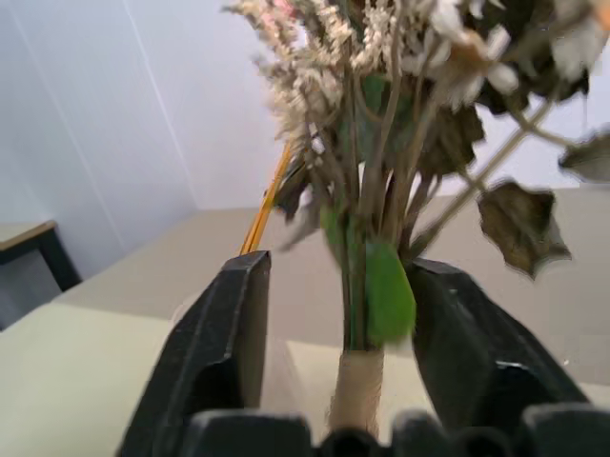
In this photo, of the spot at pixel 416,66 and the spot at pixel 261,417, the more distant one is the spot at pixel 416,66.
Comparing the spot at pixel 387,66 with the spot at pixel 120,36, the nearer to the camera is the spot at pixel 387,66.
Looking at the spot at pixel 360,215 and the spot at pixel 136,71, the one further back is the spot at pixel 136,71.
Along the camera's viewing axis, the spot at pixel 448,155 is 10.9 cm out.
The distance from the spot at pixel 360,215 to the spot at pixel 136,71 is 92.7 cm.
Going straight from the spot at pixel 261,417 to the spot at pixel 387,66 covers 8.5 cm.
